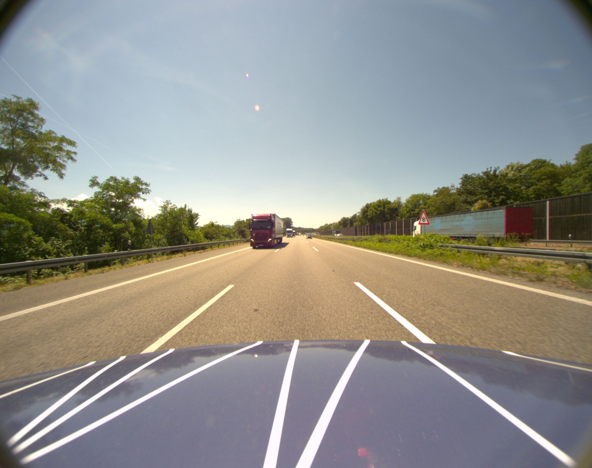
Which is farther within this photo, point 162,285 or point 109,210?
point 109,210

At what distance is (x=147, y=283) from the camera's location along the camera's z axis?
296 inches

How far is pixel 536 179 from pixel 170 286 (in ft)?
218

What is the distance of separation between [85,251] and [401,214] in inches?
2706

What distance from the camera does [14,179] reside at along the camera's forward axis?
12.5m

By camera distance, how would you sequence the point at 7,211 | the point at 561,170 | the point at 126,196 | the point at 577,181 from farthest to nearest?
1. the point at 561,170
2. the point at 577,181
3. the point at 126,196
4. the point at 7,211

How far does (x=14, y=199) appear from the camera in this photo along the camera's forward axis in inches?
385

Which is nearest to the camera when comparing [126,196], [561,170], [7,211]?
[7,211]

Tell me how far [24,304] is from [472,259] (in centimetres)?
1591

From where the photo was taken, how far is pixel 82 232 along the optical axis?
13.6m

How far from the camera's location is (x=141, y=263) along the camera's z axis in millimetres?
13067

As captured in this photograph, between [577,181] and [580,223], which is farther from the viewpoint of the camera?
[577,181]

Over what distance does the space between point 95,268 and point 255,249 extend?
40.5 ft

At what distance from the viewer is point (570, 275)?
6.26 m

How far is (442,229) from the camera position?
95.0ft

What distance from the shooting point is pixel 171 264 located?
12338 mm

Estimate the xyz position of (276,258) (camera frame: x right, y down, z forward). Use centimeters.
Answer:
(-142, 149, 1410)

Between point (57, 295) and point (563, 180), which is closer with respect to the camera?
point (57, 295)

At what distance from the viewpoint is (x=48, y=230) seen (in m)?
11.2

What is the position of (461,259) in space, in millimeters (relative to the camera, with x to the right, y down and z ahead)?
(7554, 1057, 9560)

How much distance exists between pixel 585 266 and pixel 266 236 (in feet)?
66.7

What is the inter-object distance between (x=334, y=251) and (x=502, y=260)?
11.3 metres

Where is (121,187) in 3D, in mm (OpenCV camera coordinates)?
(-13415, -3727, 15868)
